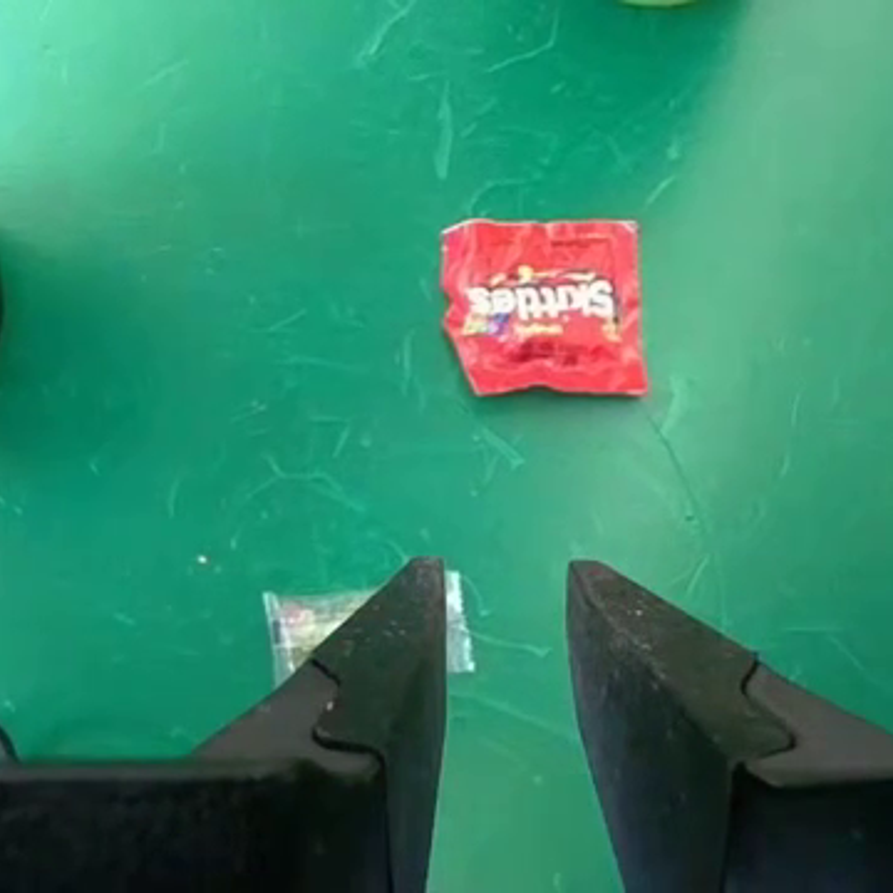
the red packet at [537, 276] width (m): 0.076
